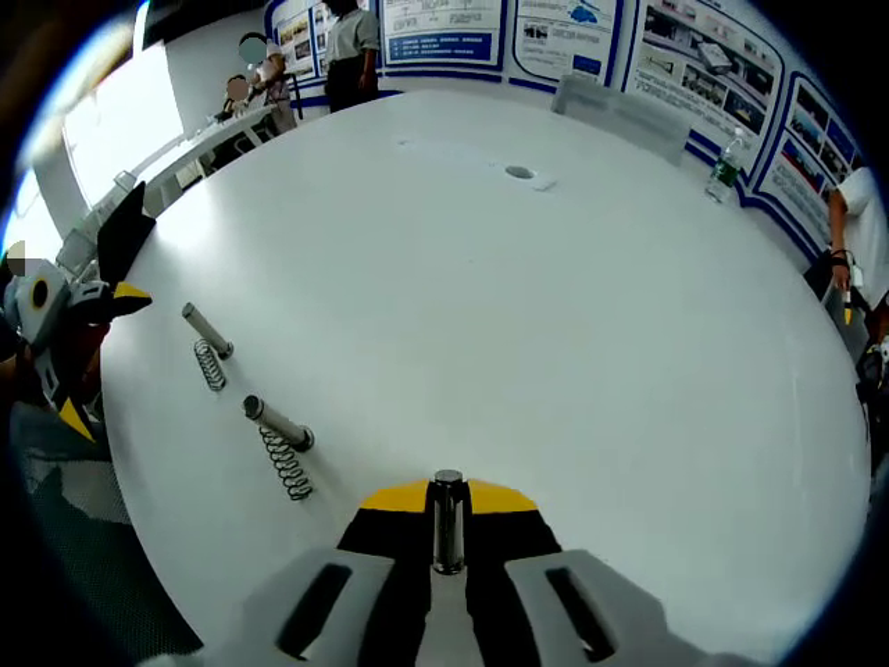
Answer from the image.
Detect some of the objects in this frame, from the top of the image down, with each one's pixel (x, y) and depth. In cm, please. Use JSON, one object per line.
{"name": "metal spring", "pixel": [210, 367], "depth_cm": 17.4}
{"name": "metal spring", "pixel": [296, 481], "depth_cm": 14.1}

